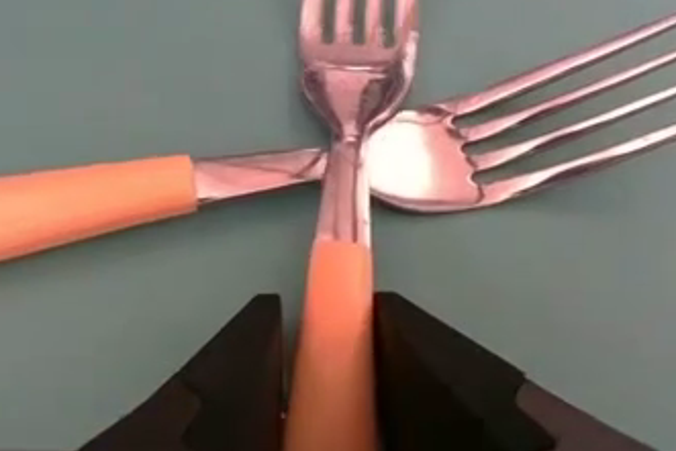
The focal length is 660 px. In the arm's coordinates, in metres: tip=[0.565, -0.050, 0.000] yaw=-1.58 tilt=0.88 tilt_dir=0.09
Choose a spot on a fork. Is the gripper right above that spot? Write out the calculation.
Fork: pixel (321, 339)
Spot straight below the gripper: (322, 319)
Gap right in the image ~ 0.000 m
Gap up in the image ~ -0.007 m
Image right, in the arm's axes = (cos(yaw), sin(yaw)) = (cos(-1.58), sin(-1.58)) = (-0.009, -1.000)
Image up, in the arm's axes = (-sin(yaw), cos(yaw)) = (1.000, -0.009)
Move = gap right * image right + gap up * image up = 0.000 * (-0.009, -1.000) + (-0.007) * (1.000, -0.009) = (-0.007, 0.000) m
New position = tip + move = (0.565, -0.050) + (-0.007, 0.000) = (0.558, -0.050) m
Distance to move = sqrt((-0.007)**2 + 0.000**2) = 0.007 m
Lined up (within 0.02 m)? 0.007 < 0.02, so yes
